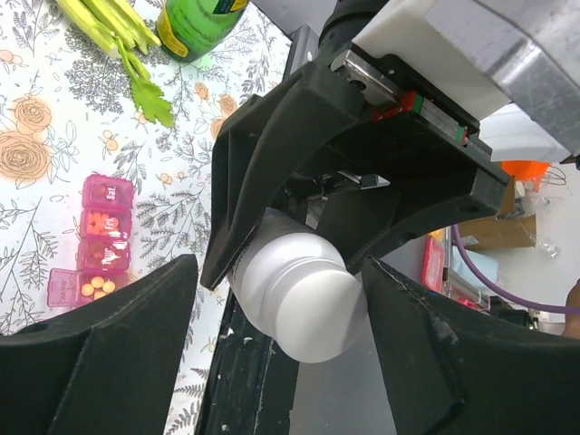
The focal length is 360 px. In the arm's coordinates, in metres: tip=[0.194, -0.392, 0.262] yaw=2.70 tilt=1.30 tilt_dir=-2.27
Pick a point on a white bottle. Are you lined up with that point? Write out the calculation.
White bottle: pixel (296, 294)
Where the gripper would land if it went straight down: (279, 263)
Error right in the image ≈ -0.007 m (as if seen from straight overhead; perspective puts the point's pixel right of the landing spot)
Error up in the image ≈ -0.014 m
Image right, in the arm's axes = (cos(yaw), sin(yaw)) = (cos(2.70), sin(2.70)) = (-0.904, 0.427)
Image up, in the arm's axes = (-sin(yaw), cos(yaw)) = (-0.427, -0.904)
Move = error right * image right + error up * image up = -0.007 * (-0.904, 0.427) + (-0.014) * (-0.427, -0.904) = (0.012, 0.010) m
Target = tip + move = (0.194, -0.392) + (0.012, 0.010) = (0.206, -0.382) m
Length of the move = sqrt(0.012^2 + 0.010^2) = 0.016 m
Lined up (within 0.02 m)? 0.016 < 0.02, so yes
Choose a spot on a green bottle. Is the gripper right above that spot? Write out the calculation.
Green bottle: pixel (192, 26)
Where the gripper would land if it went straight down: (279, 263)
Error right in the image ≈ 0.024 m (as if seen from straight overhead; perspective puts the point's pixel left of the landing spot)
Error up in the image ≈ 0.275 m
Image right, in the arm's axes = (cos(yaw), sin(yaw)) = (cos(2.70), sin(2.70)) = (-0.904, 0.427)
Image up, in the arm's axes = (-sin(yaw), cos(yaw)) = (-0.427, -0.904)
Move = error right * image right + error up * image up = 0.024 * (-0.904, 0.427) + 0.275 * (-0.427, -0.904) = (-0.139, -0.238) m
Target = tip + move = (0.194, -0.392) + (-0.139, -0.238) = (0.055, -0.630) m
Length of the move = sqrt((-0.139)^2 + (-0.238)^2) = 0.276 m
Lined up (within 0.02 m)? 0.276 >= 0.02, so no
